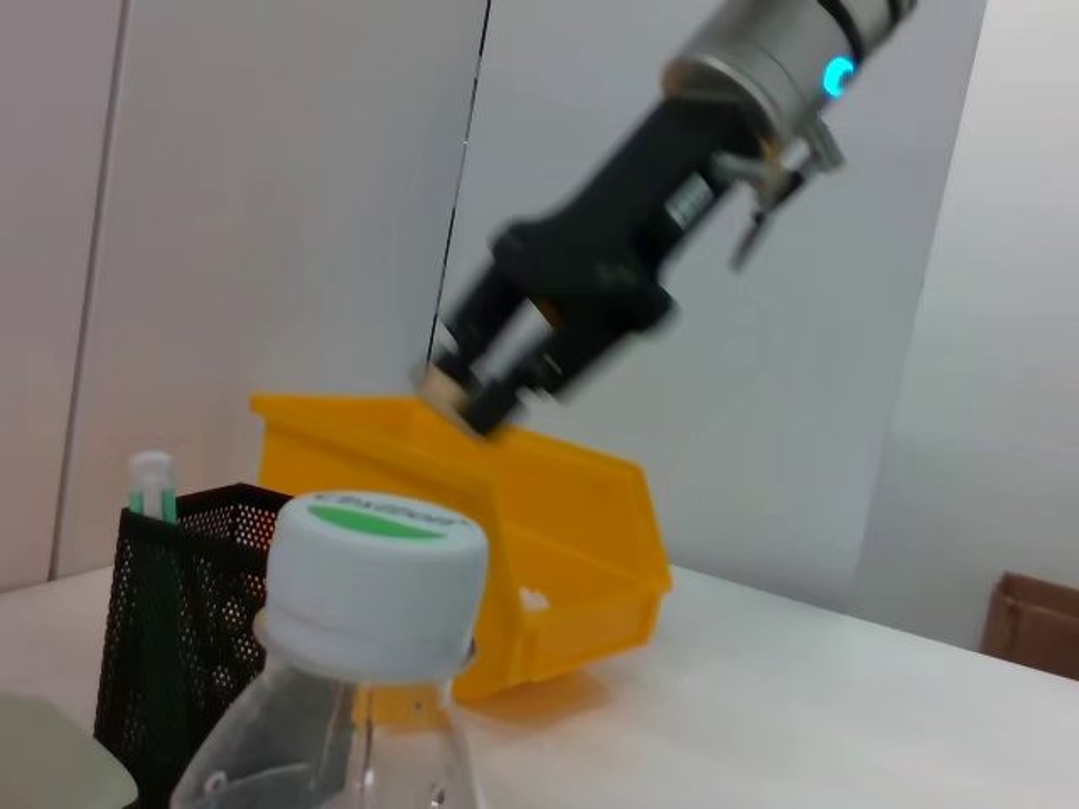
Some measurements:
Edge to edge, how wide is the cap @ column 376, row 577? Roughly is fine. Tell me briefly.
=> roughly 29 mm
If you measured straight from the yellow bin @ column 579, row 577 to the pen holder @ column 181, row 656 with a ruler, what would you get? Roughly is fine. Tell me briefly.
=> ~306 mm
